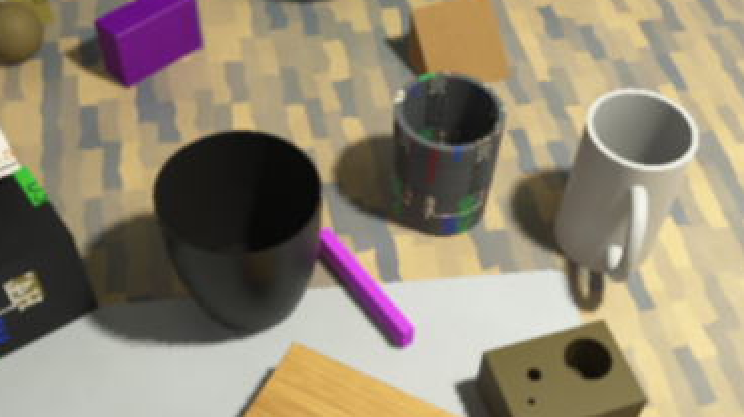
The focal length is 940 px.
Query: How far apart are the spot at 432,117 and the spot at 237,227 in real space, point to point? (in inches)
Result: 6 inches
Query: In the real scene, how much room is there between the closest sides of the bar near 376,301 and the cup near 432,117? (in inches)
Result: 2 inches
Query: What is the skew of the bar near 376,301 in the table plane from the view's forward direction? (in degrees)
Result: 37 degrees
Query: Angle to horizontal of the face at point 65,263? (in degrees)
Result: 90 degrees
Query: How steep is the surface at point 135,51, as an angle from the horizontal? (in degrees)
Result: 90 degrees
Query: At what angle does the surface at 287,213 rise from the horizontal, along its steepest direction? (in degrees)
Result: 80 degrees
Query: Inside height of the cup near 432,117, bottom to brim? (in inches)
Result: 3 inches
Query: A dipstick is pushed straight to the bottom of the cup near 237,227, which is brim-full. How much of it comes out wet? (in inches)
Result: 3 inches
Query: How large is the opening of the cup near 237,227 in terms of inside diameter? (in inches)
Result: 3 inches
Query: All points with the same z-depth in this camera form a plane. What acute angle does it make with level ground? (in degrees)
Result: 40 degrees
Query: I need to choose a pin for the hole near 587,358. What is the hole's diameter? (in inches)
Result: 1 inch
